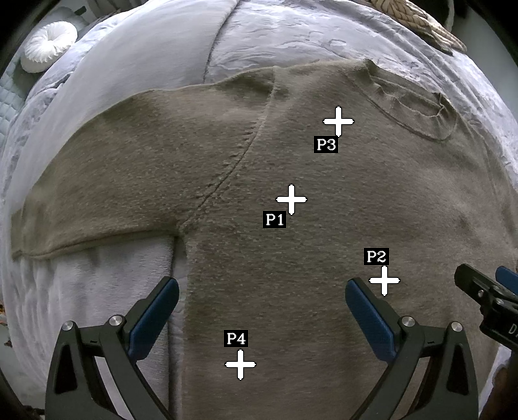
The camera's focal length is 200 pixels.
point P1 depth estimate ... 4.6 in
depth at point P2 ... 4.2 in
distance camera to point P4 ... 3.8 in
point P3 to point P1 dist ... 2.9 in
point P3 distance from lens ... 5.0 in
